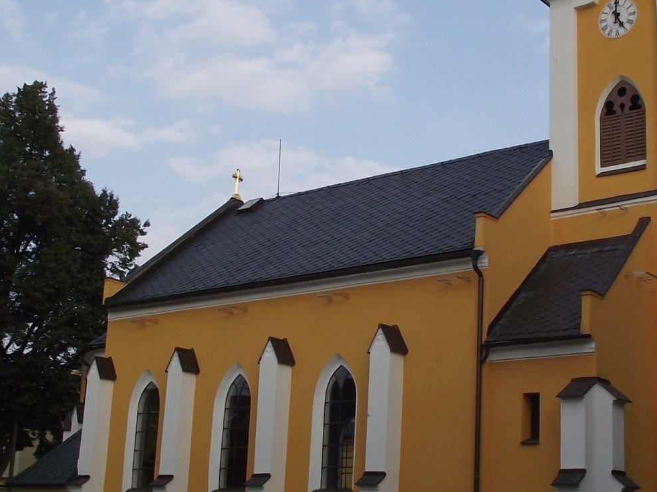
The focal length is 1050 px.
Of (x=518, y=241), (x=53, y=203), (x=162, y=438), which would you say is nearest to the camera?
(x=518, y=241)

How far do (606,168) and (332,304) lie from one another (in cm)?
677

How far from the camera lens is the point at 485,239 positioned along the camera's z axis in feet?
68.2

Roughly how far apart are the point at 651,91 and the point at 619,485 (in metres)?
8.83

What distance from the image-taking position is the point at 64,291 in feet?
137

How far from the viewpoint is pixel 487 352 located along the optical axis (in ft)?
65.9

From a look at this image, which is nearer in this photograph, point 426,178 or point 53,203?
point 426,178

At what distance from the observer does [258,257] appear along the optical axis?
27.2 meters

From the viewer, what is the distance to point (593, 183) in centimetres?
2243

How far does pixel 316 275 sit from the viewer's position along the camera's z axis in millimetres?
23830

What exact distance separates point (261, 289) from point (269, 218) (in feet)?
17.1

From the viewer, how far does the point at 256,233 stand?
29.3 m

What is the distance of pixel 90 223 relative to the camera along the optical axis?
44.1 meters

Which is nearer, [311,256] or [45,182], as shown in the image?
[311,256]

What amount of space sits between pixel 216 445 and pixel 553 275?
9273 mm

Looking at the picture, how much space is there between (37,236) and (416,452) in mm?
26291

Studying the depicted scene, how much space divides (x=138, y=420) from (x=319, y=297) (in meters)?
7.06

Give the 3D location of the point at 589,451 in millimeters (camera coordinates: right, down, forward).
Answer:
(4511, 3556, 17846)

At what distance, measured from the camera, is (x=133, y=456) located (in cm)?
2755

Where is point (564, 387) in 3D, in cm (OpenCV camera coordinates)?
(425, 256, 1864)

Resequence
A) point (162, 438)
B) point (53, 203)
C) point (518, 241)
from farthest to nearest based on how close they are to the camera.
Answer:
point (53, 203)
point (162, 438)
point (518, 241)

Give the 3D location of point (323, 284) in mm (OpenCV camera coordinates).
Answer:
(-87, 856, 23836)
